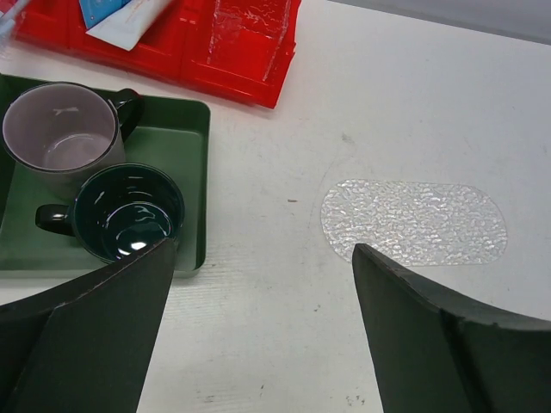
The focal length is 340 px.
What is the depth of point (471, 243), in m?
0.470
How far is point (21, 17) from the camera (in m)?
0.353
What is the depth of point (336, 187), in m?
0.441
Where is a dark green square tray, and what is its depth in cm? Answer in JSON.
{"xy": [169, 141], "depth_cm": 39.7}
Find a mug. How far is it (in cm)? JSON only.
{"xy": [129, 206], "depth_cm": 34.4}
